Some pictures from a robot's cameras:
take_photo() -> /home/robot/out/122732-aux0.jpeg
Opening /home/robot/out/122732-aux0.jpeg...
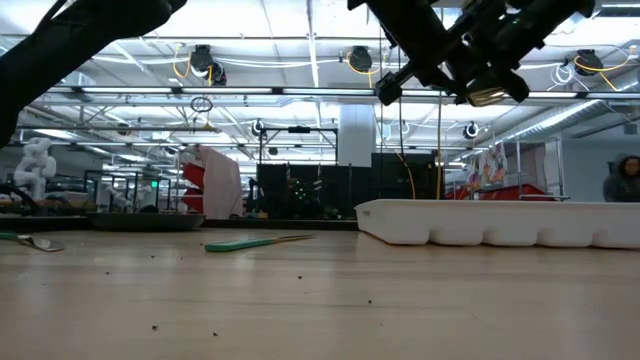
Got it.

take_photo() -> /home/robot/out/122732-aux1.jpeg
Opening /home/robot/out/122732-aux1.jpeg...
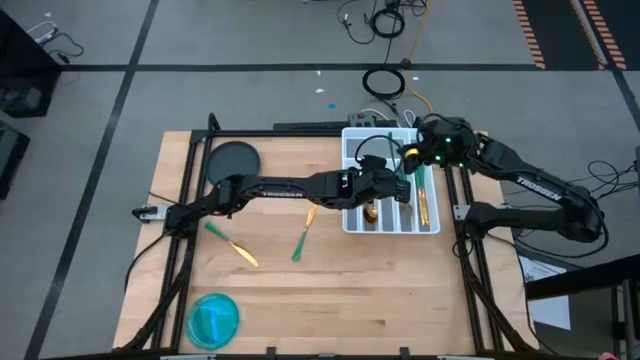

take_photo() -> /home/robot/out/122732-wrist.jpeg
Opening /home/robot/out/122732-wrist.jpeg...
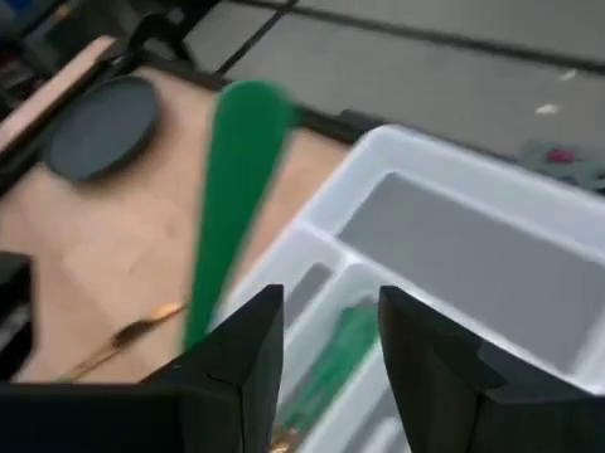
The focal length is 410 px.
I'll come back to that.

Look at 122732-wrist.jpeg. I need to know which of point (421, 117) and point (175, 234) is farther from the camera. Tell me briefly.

Point (421, 117).

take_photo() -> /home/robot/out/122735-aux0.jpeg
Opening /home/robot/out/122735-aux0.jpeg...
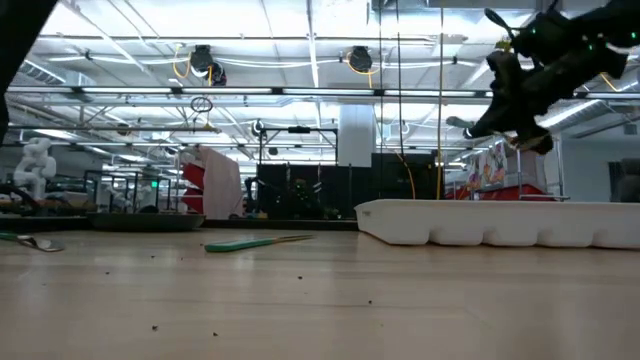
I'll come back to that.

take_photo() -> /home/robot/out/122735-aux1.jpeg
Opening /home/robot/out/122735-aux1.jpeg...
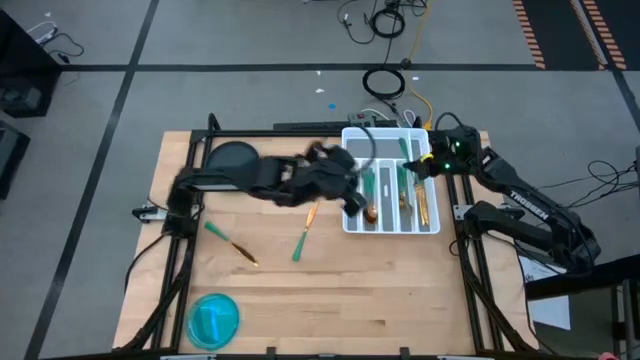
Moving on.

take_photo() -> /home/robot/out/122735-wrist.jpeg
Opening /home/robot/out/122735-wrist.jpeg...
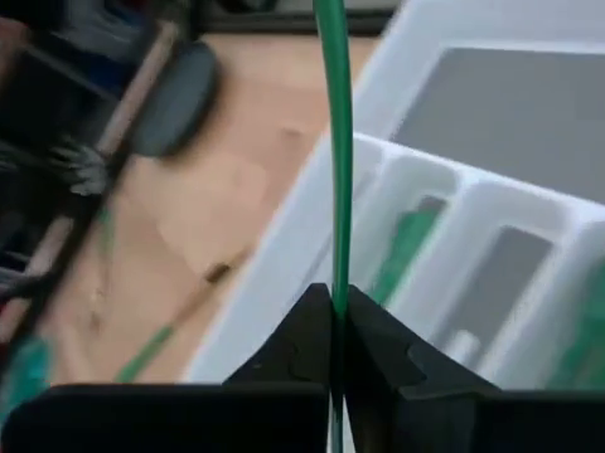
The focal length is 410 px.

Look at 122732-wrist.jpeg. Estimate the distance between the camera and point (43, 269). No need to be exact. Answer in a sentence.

It's about 49 cm away.

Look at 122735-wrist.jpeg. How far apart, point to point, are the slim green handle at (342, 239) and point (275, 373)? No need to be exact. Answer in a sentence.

That's roughly 4 cm.

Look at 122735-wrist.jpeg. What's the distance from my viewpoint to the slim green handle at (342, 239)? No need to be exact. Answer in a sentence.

It's about 9 cm away.

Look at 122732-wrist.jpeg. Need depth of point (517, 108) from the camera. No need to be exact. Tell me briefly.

Around 144 cm.

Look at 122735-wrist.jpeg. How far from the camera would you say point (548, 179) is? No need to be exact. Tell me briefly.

24 cm, roughly.

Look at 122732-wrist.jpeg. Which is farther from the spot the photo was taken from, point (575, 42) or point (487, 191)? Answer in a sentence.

Point (575, 42), it's more distant.

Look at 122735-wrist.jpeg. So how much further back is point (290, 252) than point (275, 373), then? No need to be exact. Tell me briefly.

Approximately 28 cm.

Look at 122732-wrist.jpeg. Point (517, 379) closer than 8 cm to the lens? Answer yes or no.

yes

